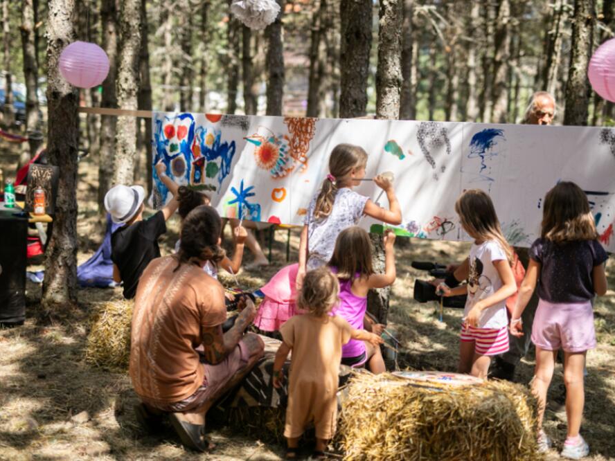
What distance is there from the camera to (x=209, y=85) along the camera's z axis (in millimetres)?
59689

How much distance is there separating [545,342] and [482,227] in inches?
33.7

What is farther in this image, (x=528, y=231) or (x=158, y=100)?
(x=158, y=100)

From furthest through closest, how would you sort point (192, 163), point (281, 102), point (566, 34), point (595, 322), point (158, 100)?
1. point (158, 100)
2. point (566, 34)
3. point (281, 102)
4. point (595, 322)
5. point (192, 163)

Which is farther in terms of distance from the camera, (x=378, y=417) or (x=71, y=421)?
(x=71, y=421)

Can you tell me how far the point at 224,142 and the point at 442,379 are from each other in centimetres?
330

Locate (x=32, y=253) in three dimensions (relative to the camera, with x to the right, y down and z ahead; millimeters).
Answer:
(-3769, 318, 9285)

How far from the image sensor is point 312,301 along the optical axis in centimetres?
407

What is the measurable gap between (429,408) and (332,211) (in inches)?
67.2

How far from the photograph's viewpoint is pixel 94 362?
5.81 meters

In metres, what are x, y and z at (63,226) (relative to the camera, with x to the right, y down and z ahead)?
(-2.49, -0.05, 6.91)

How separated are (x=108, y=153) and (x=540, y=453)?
8.98m

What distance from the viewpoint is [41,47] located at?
34849 millimetres

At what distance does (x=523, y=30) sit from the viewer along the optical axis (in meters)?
25.6

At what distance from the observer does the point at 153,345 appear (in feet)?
13.7

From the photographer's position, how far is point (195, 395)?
167 inches

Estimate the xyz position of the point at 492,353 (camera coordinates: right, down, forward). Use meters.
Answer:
(1.25, 0.83, 4.57)

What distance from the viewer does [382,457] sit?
390cm

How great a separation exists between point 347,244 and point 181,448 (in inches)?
66.8

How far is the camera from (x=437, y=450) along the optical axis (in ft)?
12.4

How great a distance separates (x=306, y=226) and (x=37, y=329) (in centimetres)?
319

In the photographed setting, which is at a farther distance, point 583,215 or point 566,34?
point 566,34

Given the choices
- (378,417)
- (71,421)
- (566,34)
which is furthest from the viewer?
(566,34)
